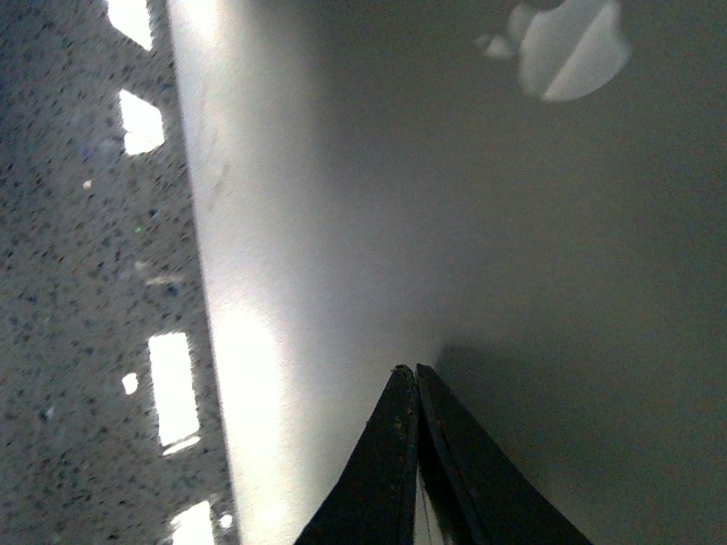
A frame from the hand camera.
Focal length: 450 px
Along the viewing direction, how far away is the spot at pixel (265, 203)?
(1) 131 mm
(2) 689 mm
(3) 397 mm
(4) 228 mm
1
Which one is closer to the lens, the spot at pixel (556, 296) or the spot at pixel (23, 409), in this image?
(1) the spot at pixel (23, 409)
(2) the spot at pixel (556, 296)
2
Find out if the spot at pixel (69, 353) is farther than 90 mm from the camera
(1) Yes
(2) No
1
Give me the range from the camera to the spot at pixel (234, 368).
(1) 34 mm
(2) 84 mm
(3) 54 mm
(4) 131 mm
4
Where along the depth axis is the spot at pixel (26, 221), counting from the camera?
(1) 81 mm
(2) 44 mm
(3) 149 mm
3
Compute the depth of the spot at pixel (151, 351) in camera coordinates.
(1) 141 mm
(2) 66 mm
1
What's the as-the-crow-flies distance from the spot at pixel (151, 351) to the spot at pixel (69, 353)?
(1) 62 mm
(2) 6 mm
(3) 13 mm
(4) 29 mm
4
